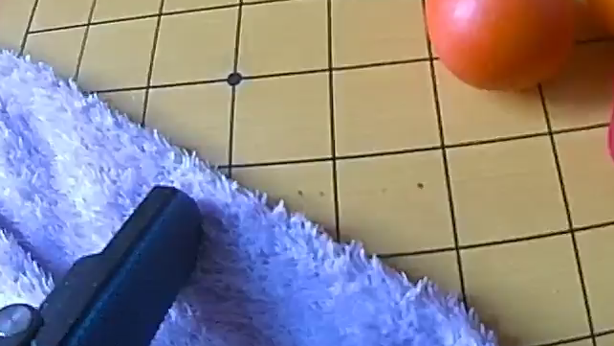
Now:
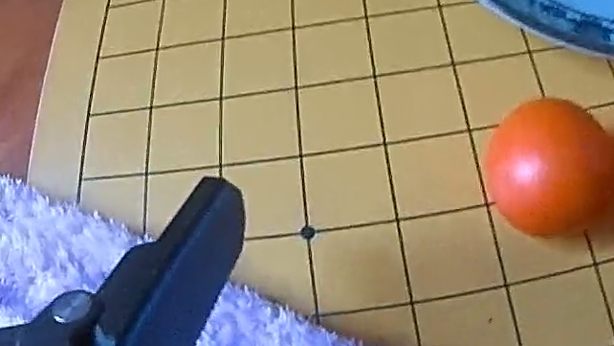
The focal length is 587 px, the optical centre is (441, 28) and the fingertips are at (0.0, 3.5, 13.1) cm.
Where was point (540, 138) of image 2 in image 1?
out of view
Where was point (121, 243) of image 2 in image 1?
[45, 87]
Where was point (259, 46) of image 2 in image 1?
out of view
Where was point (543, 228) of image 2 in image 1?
[482, 75]
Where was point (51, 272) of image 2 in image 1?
out of view
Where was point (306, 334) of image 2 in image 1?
[207, 183]
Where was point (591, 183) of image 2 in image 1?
[538, 24]
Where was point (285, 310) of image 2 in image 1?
[190, 156]
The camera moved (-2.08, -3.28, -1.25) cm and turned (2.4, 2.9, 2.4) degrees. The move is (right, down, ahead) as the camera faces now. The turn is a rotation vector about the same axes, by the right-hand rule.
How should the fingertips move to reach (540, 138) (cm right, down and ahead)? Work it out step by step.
Match in image 1: out of view, so can't triangulate
Depth ~ 12.8 cm
Right of the camera = (x - centre x) * depth / focal length = (540 - 441) * 12.8 / 587 = 2.2 cm
Down from the camera = (y - centre y) * depth / focal length = (138 - 28) * 12.8 / 587 = 2.4 cm
Offset = (right, down, depth) - fingertips = (2.2, 2.4, 12.8) - (0.0, 3.5, 13.1) = (2.2, -1.1, -0.3) cm
Would closing now pinch that exact spot? maybe
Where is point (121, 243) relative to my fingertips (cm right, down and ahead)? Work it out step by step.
Match in image 1: (45, 87)
Lens distortion: too large to triangulate
Depth ~ 12.8 cm
Right of the camera ~ -8.2 cm
Down from the camera ~ 5.6 cm
Offset = (right, down, depth) - fingertips = (-8.2, 5.6, 12.8) - (0.0, 3.5, 13.1) = (-8.2, 2.1, -0.3) cm
Would closing now pinch that exact spot? no
